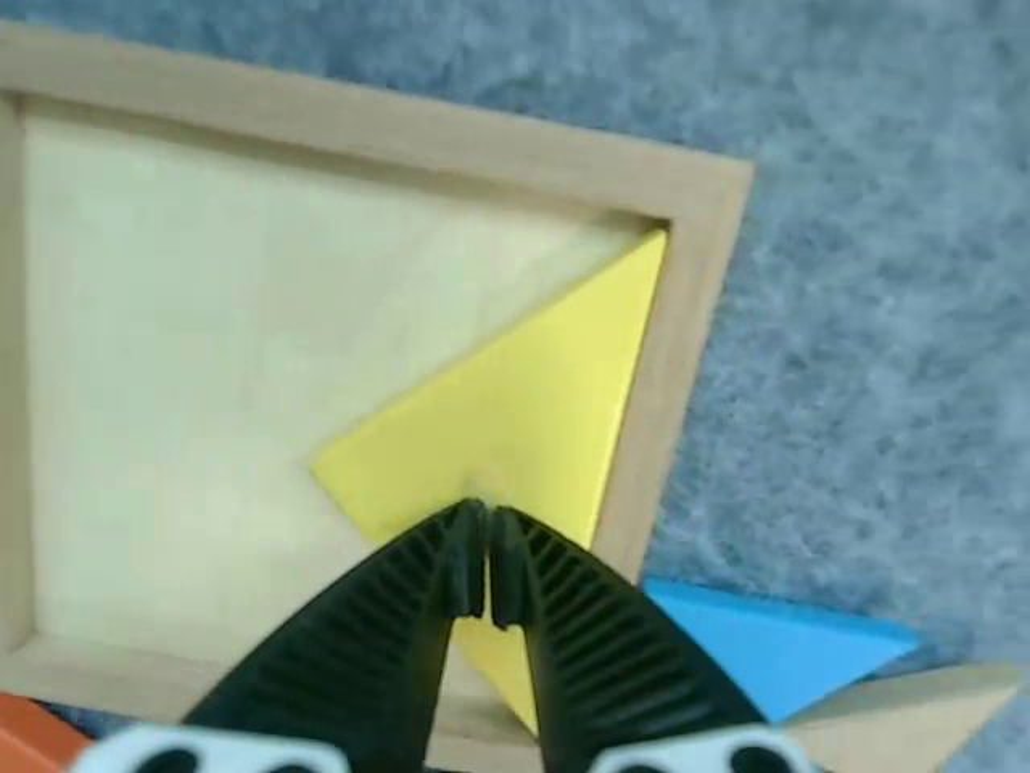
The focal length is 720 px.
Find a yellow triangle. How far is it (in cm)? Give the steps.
Position in the image: (531, 388)
Edges: (485, 348), (596, 519)
Span in the image = √((596 − 485)² + (519 − 348)²) = 204 px
Actual span ≈ 3.5 cm
Depth = focal length × actual span / span in the image = 720 × 3.5 / 204 = 12.4 cm
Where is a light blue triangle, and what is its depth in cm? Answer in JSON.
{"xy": [771, 643], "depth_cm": 12.8}
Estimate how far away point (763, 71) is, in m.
0.11
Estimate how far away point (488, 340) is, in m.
0.12
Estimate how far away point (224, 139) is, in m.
0.11
